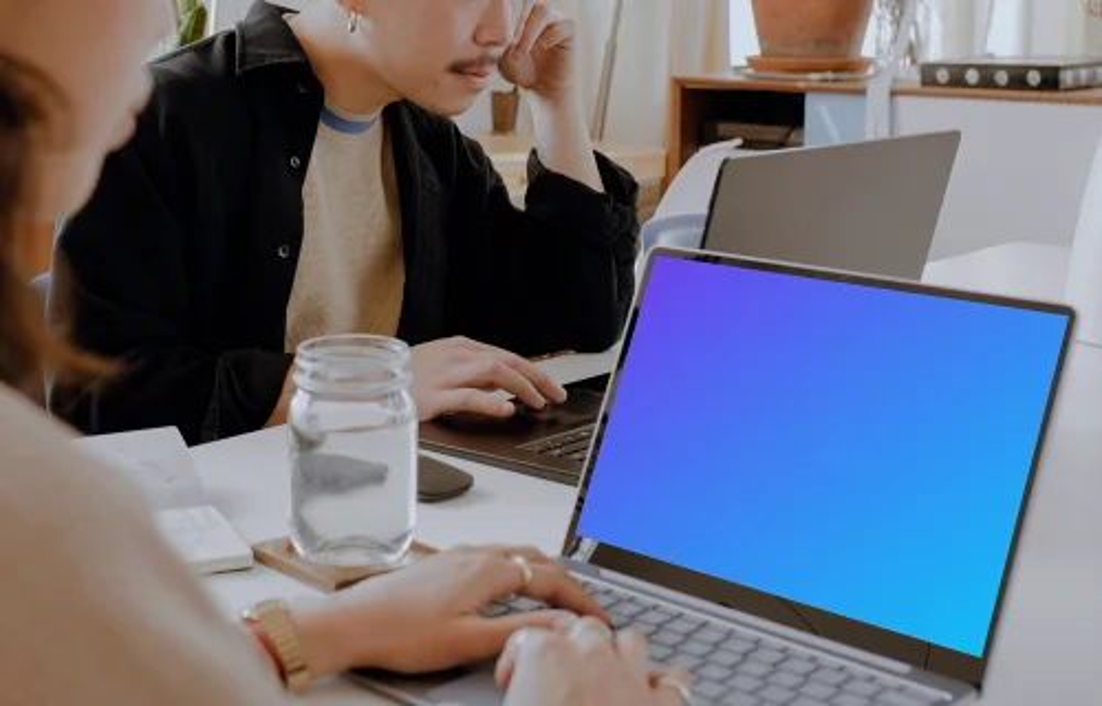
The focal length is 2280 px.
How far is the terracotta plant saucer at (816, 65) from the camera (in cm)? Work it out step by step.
Opposite edges: (746, 63), (870, 65)
Actual span ~ 21.8 cm
Apparent span = sqrt((870 - 746)**2 + (65 - 63)**2) = 124 px
Depth = focal length * actual span / apparent span = 2280 * 21.8 / 124 = 400.8 cm
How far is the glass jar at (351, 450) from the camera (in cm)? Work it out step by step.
Opposite edges: (351, 333), (351, 566)
Actual span ~ 15.2 cm
Apparent span = 566 - 333 = 233 px
Depth = focal length * actual span / apparent span = 2280 * 15.2 / 233 = 148.7 cm
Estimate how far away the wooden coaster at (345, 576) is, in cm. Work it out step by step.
Opposite edges: (252, 547), (436, 552)
Actual span ~ 11.8 cm
Apparent span = sqrt((436 - 252)**2 + (552 - 547)**2) = 184 px
Depth = focal length * actual span / apparent span = 2280 * 11.8 / 184 = 146.2 cm
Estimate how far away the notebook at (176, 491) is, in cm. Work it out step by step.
Opposite edges: (122, 432), (246, 569)
Actual span ~ 12.6 cm
Apparent span = sqrt((246 - 122)**2 + (569 - 432)**2) = 185 px
Depth = focal length * actual span / apparent span = 2280 * 12.6 / 185 = 155.3 cm
